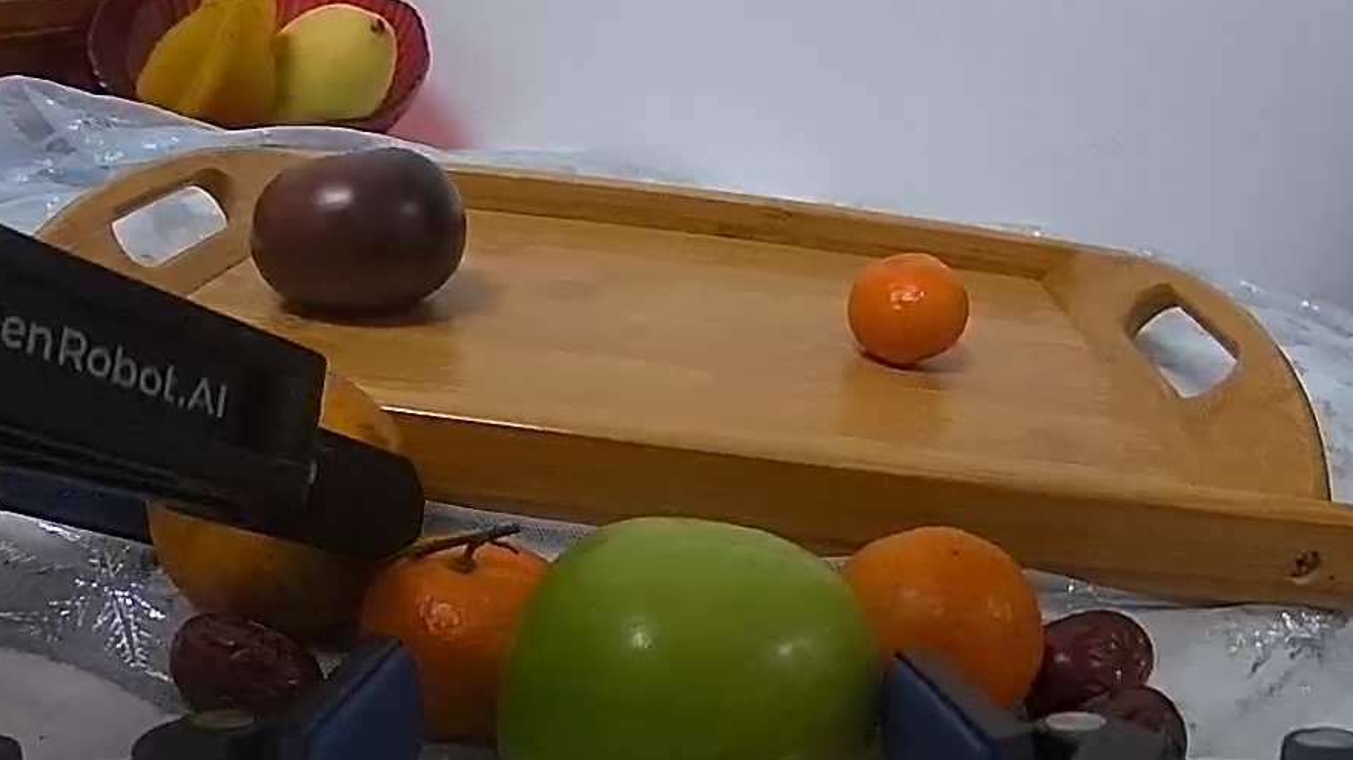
1. Does the green apple fail to be nearer the camera than the dark red fruit at (1100, 651)?
a. no
b. yes
a.
2. After a pan to centre the dark red fruit at (1100, 651) that stops halfway, on which side of centre does the dark red fruit at (1100, 651) remain, left or right?
a. right
b. left
a.
3. Trading the positions of the dark red fruit at (1100, 651) and the green apple, which of them, the dark red fruit at (1100, 651) or the green apple, moves to the left?
a. the green apple
b. the dark red fruit
b.
4. If the robot turned its wrist camera as little as possible so that the red bowl at (135, 13) ended up dead centre, would it turn right or left?
a. right
b. left
b.
5. First claim: the dark purple fruit at (349, 235) is nearer the camera than the green apple. Second claim: the green apple is nearer the camera than the dark purple fruit at (349, 235). Which is false, the second claim or the first claim?
a. the first claim
b. the second claim
a.
6. Of the dark purple fruit at (349, 235) and the green apple, how many sit further right in the photo than the green apple: none or one?
a. one
b. none
b.
